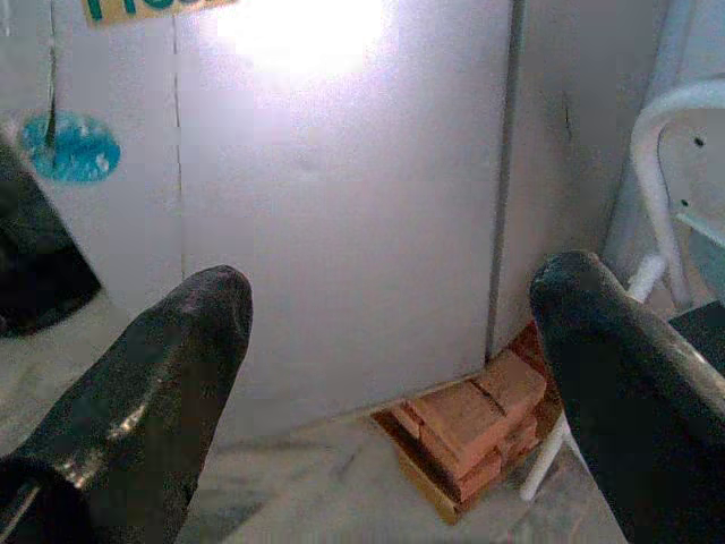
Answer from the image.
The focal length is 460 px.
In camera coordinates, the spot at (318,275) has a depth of 55.7 cm.
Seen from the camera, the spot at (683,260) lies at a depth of 47.5 cm.
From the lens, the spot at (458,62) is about 45.3 cm away.
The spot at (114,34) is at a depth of 35.4 cm.
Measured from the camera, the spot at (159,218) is 45.5 cm away.
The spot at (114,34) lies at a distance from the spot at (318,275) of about 31.3 cm.
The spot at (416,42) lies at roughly 42.8 cm from the camera.
